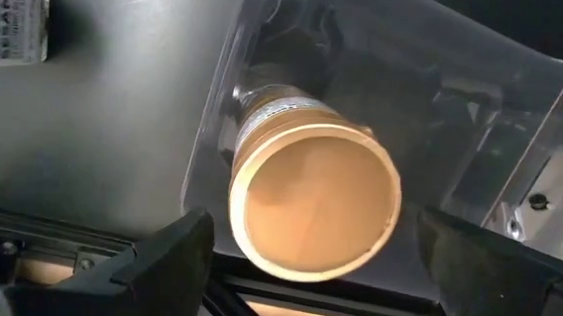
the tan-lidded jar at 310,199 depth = 0.114 m.
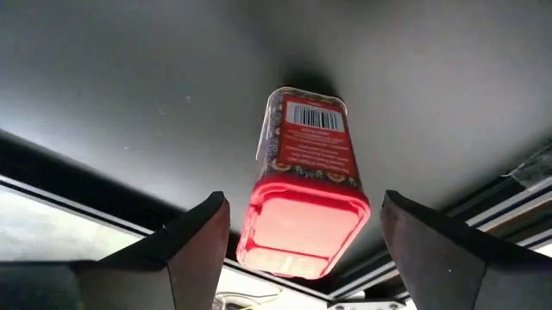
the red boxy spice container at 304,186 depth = 0.109 m.
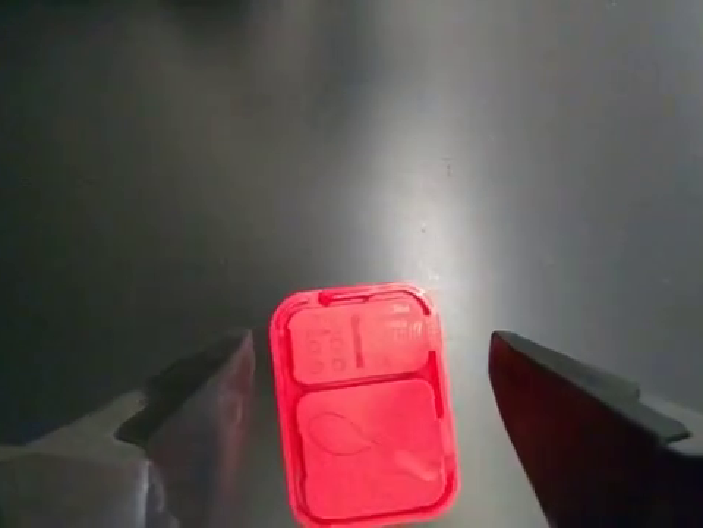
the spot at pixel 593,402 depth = 0.072 m.
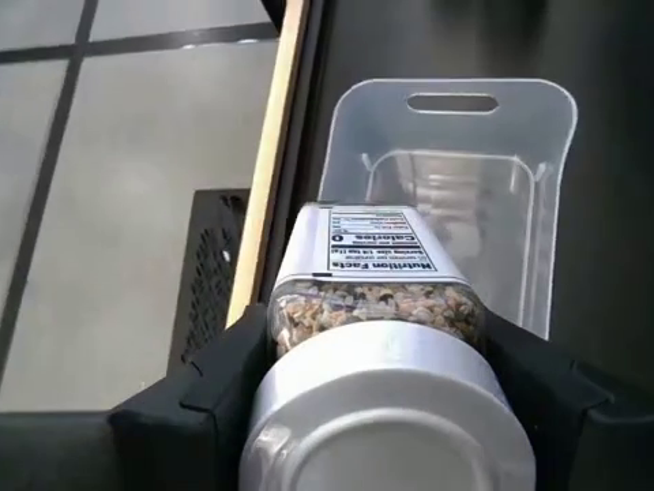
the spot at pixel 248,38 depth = 1.410 m.
